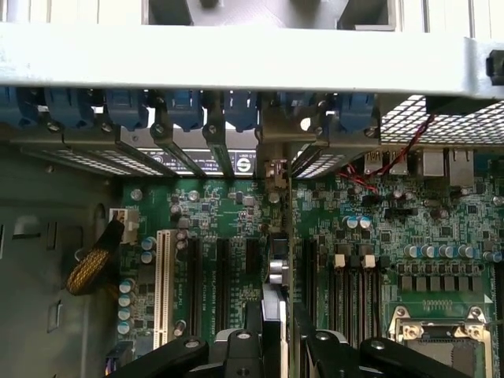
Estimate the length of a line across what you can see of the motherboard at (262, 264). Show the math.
Real size ≈ 27.4 cm
Edge pixels: (121, 261), (494, 269)
Apparent size = √((494 - 121)² + (269 - 261)²) = 373 px
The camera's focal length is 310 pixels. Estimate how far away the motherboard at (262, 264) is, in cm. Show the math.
Depth = focal length · real size / apparent size = 310 · 27.4 / 373 = 22.8 cm
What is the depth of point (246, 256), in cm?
22.1
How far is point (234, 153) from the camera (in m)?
0.233
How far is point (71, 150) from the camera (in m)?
0.128
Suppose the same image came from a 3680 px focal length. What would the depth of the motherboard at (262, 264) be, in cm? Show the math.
Depth = focal length · real size / apparent size = 3680 · 27.4 / 373 = 270.3 cm
